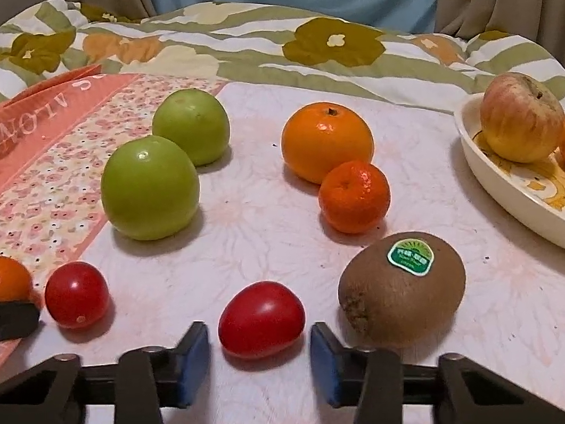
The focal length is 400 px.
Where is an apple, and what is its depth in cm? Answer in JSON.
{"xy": [522, 125], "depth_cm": 22.3}
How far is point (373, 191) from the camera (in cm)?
19.8
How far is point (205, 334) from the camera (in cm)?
13.1
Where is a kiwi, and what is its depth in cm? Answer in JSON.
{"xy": [402, 291], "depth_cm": 14.3}
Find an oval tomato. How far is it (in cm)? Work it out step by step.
Pixel: (261, 318)
Endpoints: (218, 334), (303, 306)
Apparent span = sqrt((303 - 218)**2 + (334 - 306)**2) = 89 px
Real span ~ 3.6 cm
Distance from the camera = focal length * real span / apparent span = 400 * 3.6 / 89 = 16.2 cm
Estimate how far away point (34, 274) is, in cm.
20.0
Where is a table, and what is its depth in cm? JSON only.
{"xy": [517, 336], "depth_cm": 16.1}
